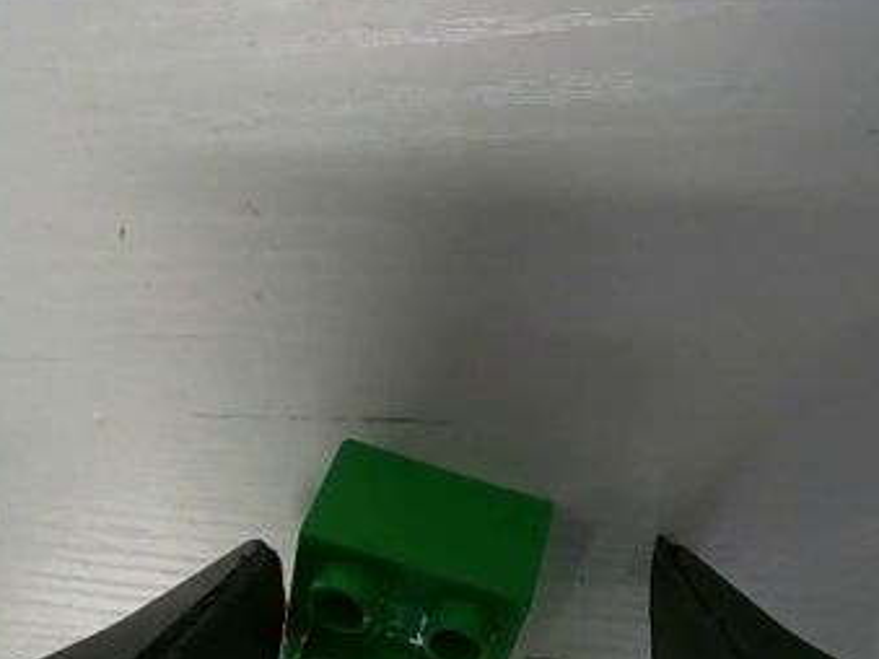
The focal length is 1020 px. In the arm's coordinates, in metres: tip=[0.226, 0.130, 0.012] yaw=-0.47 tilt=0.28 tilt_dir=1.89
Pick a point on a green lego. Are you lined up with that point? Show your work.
Green lego: pixel (418, 559)
Where the gripper would land: (466, 569)
Offset right in the picture ≈ -0.002 m
Offset up in the picture ≈ 0.015 m
Picture right, in the arm's axes = (cos(yaw), sin(yaw)) = (cos(-0.47), sin(-0.47)) = (0.892, -0.453)
Picture up, in the arm's axes = (-sin(yaw), cos(yaw)) = (0.453, 0.892)
Move = offset right * picture right + offset up * picture up = -0.002 * (0.892, -0.453) + 0.015 * (0.453, 0.892) = (0.005, 0.014) m
Target = tip + move = (0.226, 0.130) + (0.005, 0.014) = (0.231, 0.144) m
Length of the move = sqrt(0.005^2 + 0.014^2) = 0.015 m
Lined up (within 0.02 m)? 0.015 < 0.02, so yes
